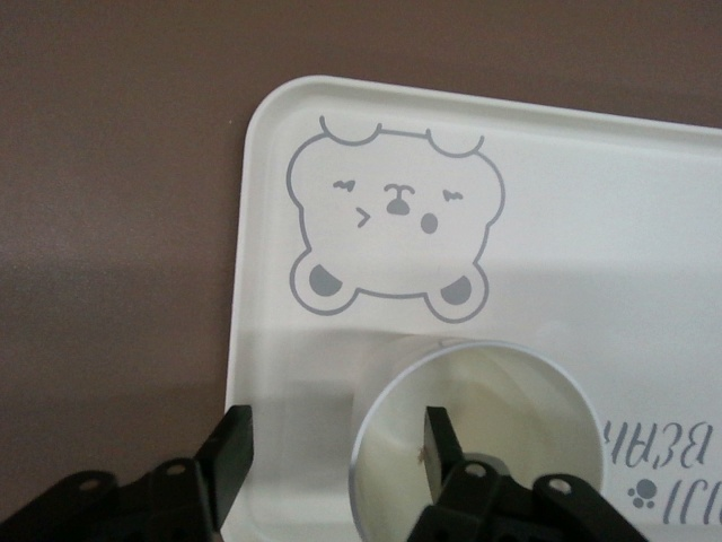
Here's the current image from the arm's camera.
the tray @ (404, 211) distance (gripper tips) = 10.5cm.
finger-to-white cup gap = 7.7cm.
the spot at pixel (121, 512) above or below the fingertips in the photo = Below.
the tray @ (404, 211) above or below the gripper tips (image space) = Above.
